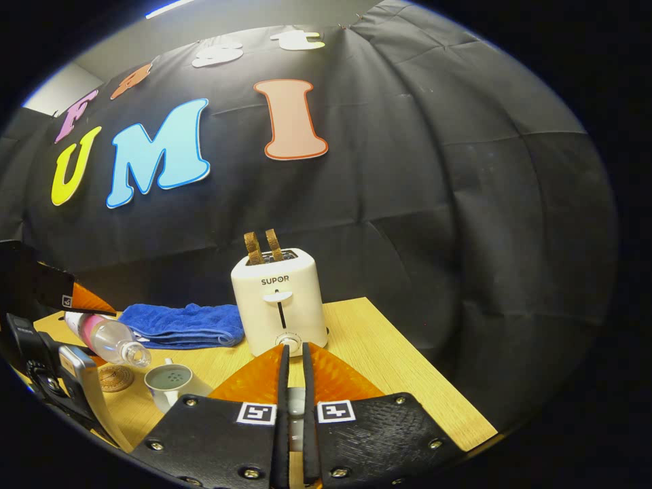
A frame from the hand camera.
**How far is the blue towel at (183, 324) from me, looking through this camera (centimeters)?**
~35.2 centimetres

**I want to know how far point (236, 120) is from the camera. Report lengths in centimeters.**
~44.7 centimetres

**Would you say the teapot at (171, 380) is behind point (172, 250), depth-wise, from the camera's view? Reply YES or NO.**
NO

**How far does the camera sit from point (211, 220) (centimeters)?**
~45.7 centimetres

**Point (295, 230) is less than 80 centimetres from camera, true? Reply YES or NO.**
YES

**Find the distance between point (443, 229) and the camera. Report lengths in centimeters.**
~44.1 centimetres

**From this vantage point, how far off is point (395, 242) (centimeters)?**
~51.0 centimetres

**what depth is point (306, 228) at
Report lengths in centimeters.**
~51.9 centimetres

